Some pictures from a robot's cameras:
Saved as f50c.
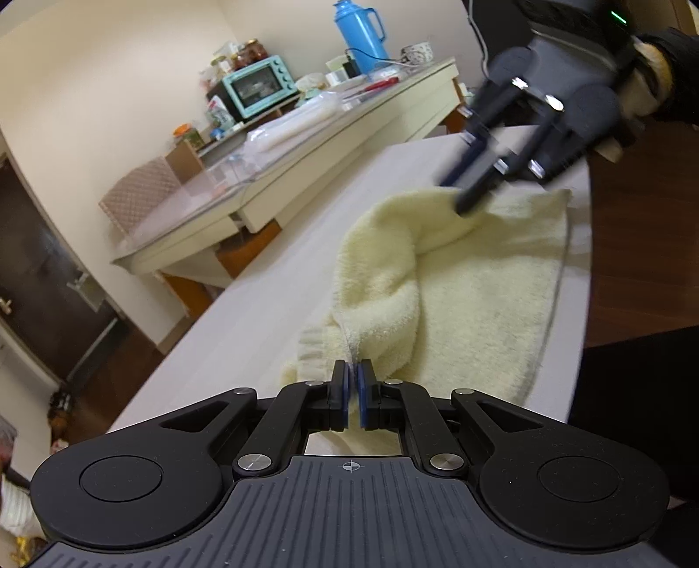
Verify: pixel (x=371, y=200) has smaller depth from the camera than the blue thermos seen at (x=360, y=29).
Yep.
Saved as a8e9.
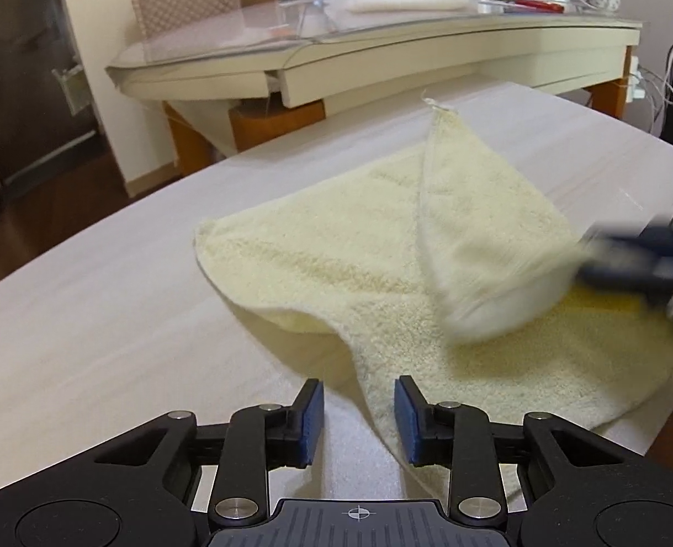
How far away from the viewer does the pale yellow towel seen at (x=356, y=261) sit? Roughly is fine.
I'd estimate 232 millimeters.
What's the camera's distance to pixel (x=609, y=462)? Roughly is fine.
Close to 64 millimeters.
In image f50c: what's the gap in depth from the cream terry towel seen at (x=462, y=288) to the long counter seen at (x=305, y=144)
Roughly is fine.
About 254 millimeters further away.
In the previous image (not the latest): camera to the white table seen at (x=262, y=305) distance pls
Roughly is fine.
335 millimeters or so.
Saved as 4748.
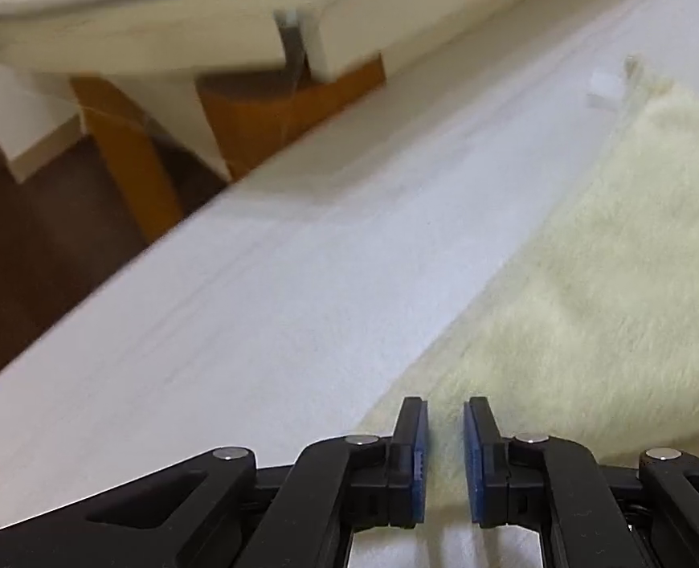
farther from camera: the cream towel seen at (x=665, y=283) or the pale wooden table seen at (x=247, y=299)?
Probably the pale wooden table.
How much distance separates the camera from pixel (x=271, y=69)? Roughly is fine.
Roughly 304 millimeters from the viewpoint.
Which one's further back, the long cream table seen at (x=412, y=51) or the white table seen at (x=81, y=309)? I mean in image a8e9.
My answer is the long cream table.
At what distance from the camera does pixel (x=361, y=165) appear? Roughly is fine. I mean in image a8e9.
That's 331 millimeters.
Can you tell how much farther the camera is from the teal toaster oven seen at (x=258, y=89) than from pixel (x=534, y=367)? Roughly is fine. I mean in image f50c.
Looks like 1481 millimeters.
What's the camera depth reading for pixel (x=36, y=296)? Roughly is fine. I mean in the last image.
1310 millimeters or so.
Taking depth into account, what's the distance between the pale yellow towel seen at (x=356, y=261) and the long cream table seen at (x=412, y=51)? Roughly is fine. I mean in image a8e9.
It comes to 312 millimeters.
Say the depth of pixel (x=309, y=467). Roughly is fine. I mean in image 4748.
Roughly 98 millimeters from the viewpoint.
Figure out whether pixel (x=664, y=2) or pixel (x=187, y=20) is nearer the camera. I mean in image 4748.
Pixel (x=187, y=20), it seems.
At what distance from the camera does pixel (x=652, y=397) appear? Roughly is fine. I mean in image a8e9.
Estimated at 143 millimeters.
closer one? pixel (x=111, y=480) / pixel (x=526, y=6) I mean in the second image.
I'd say pixel (x=111, y=480).
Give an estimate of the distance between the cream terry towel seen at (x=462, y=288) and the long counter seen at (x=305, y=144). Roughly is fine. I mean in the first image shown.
About 364 millimeters apart.
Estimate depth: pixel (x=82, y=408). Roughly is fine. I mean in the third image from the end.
Around 1778 millimeters.
